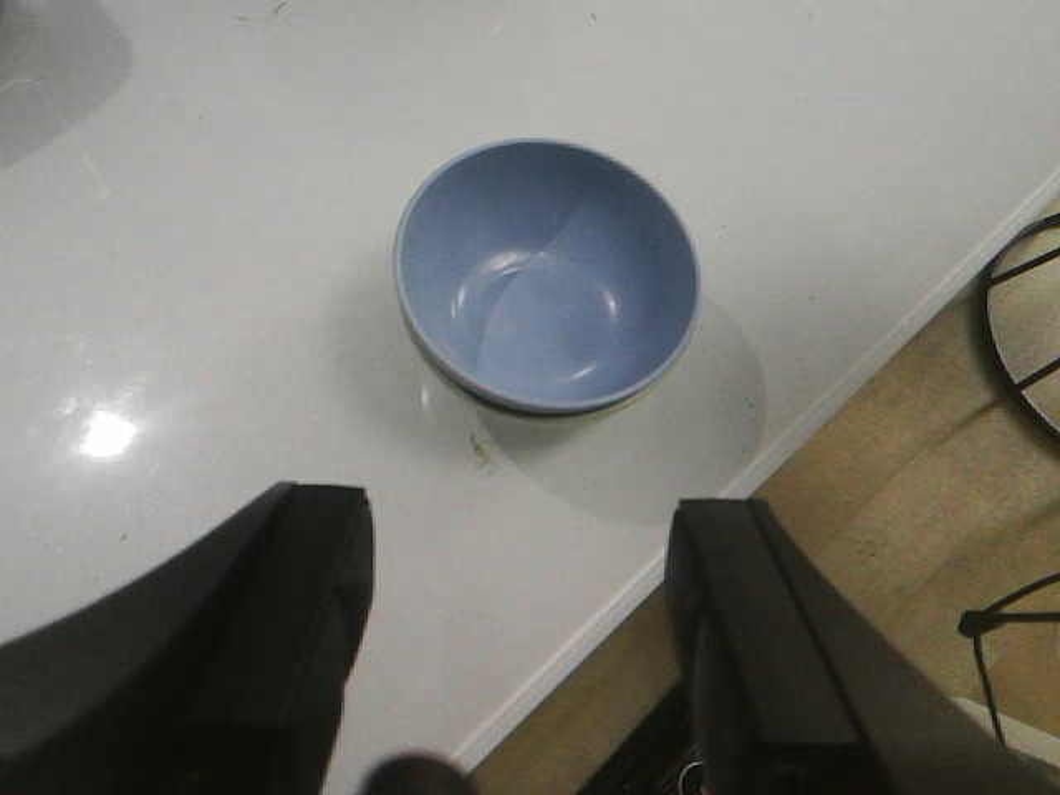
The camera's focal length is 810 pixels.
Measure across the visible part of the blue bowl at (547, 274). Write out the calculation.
Real size: about 13.2 cm
Edges: (396, 277), (698, 277)
Apparent size = 698 - 396 = 302 px
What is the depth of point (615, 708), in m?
1.08
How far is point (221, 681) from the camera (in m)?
0.08
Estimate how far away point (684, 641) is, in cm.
10.3
